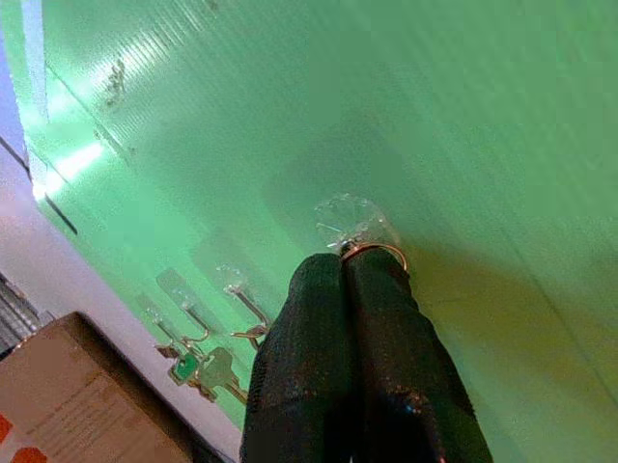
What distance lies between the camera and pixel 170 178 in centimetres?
15.5

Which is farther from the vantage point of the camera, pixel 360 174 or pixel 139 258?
pixel 139 258

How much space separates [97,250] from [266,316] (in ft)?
0.729

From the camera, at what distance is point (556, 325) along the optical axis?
84 mm

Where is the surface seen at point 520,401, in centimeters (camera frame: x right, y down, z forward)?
(5.6, 4.7, 10.3)

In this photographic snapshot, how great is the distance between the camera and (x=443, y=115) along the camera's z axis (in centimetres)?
7.1

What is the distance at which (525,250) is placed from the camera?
0.077m

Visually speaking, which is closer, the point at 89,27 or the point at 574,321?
the point at 574,321

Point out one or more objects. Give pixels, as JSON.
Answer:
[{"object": "key ring", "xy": [400, 253]}]

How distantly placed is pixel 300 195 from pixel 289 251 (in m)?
0.028

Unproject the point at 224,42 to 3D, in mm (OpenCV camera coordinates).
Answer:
(-20, -43, 92)

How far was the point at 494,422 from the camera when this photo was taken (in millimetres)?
115

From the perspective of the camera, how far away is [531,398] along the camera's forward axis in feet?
0.327

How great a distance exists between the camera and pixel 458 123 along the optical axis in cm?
7.1

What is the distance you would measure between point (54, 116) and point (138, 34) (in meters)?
0.118

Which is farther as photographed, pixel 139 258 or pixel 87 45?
pixel 139 258

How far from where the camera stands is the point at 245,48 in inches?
3.52

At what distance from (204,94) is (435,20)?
66mm
